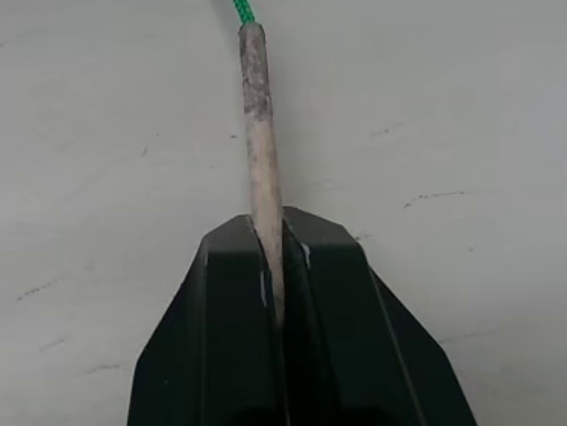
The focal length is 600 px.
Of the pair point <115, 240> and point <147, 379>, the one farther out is point <115, 240>.
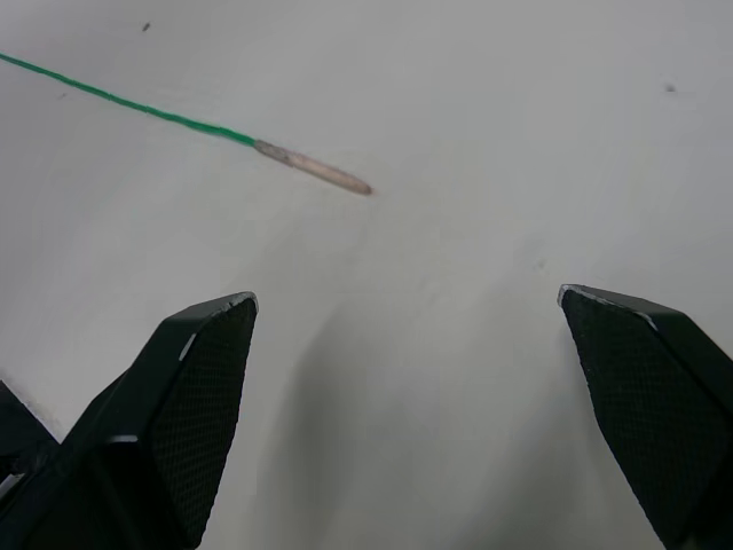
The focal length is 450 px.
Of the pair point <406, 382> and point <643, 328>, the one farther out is point <406, 382>.
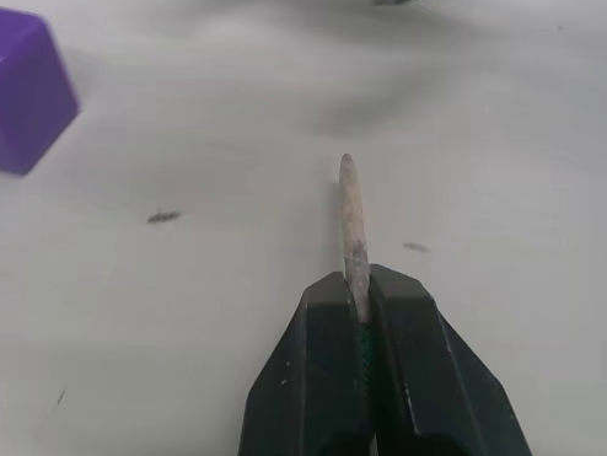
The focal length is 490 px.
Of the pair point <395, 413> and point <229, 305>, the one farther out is point <229, 305>.
